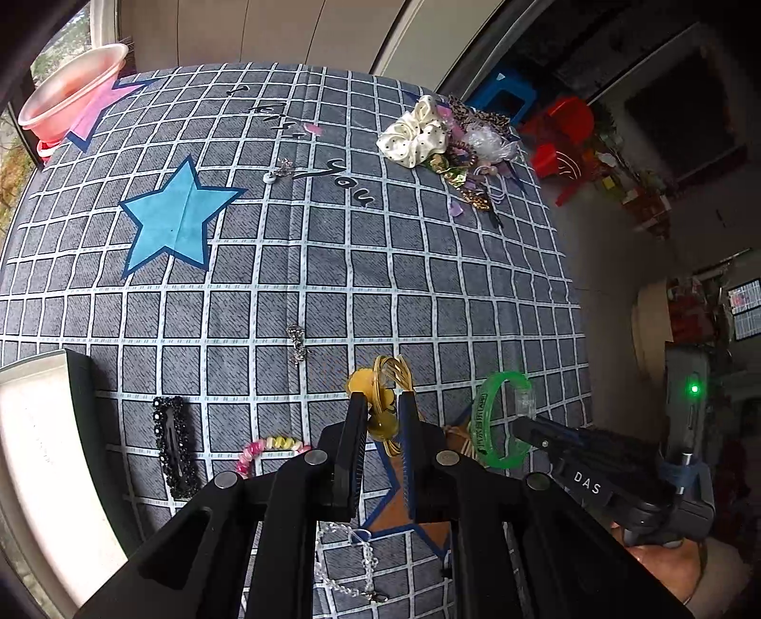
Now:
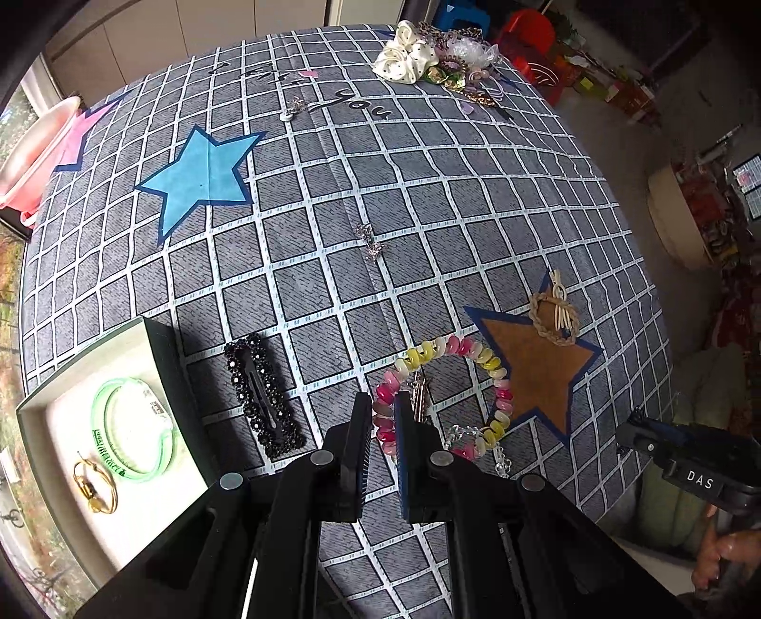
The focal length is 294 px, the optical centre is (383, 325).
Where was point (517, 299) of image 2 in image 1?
hidden
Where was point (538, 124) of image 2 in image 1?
[529, 237]
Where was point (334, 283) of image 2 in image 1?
[255, 375]
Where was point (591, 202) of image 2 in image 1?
[554, 331]
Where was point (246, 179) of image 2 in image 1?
[210, 240]
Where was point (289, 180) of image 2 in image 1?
[247, 255]
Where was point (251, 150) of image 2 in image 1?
[225, 207]
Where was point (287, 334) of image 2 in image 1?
[205, 406]
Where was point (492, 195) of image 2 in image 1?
[441, 317]
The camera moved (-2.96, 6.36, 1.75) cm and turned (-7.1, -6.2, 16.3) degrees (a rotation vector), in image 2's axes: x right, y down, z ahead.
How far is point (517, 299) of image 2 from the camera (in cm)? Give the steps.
Same point in image 1: hidden, so can't triangulate
Depth ≈ 23.1 cm
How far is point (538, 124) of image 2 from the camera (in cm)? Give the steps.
Same point in image 1: (529, 237)
Lens distortion: too large to triangulate
Depth ≈ 30.6 cm
